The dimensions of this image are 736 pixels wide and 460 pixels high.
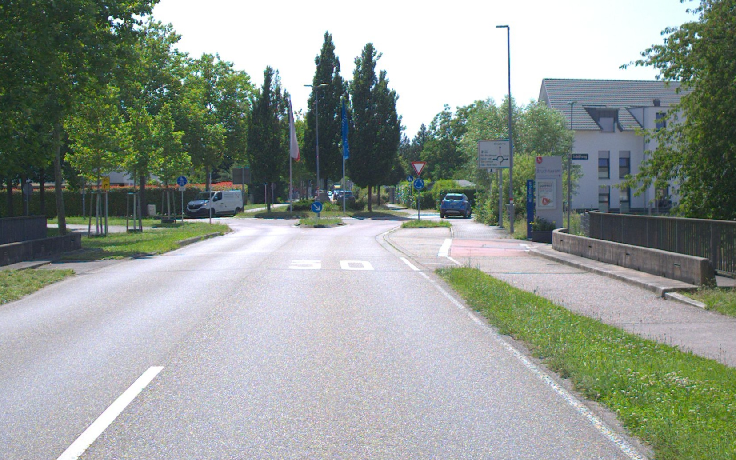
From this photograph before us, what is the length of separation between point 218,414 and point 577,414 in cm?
239

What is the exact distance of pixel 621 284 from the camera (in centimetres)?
2492

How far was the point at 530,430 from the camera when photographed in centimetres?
956

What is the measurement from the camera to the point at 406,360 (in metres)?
13.4

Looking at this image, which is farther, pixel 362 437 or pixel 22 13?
pixel 22 13

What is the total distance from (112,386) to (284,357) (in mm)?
2482

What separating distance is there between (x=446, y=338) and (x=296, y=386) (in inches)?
156

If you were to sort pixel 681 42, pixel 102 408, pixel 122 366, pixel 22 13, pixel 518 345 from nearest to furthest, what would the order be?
1. pixel 102 408
2. pixel 122 366
3. pixel 518 345
4. pixel 681 42
5. pixel 22 13

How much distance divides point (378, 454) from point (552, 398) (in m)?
2.70

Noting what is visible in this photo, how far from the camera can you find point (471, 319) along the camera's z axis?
57.8 feet

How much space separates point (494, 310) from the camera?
62.3 feet

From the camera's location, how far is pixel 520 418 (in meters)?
9.94

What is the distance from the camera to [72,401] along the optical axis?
10538 mm

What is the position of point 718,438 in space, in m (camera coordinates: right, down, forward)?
(2.00, 1.18, 8.72)

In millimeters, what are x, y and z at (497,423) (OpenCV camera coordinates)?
(822, 1222, 9692)

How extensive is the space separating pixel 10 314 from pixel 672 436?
12.0 m

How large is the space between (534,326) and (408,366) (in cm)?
365

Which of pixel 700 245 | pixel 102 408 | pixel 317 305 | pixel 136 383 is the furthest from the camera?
pixel 700 245

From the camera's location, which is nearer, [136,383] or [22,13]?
[136,383]

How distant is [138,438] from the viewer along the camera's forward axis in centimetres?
903

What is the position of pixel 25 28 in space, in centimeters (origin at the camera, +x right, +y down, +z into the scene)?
(-881, -515, 3894)

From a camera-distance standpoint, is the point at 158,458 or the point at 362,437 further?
the point at 362,437

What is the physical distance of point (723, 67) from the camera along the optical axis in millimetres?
36149
